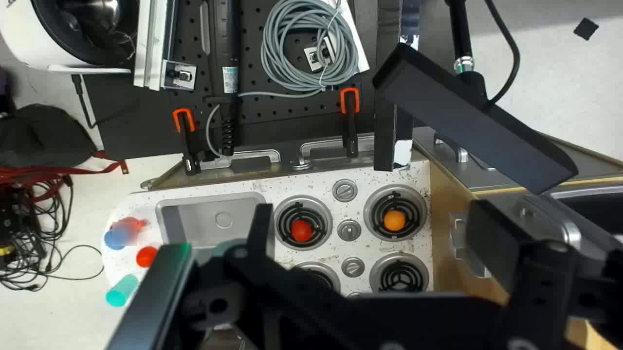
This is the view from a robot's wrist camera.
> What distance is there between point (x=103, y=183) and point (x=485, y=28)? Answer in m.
They're about 1.471m apart.
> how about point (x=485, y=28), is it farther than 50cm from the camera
yes
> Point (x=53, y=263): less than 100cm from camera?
no
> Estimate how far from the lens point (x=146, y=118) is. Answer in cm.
Roughly 58.6cm.
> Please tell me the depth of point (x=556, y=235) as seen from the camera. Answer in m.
About 0.408m from the camera.
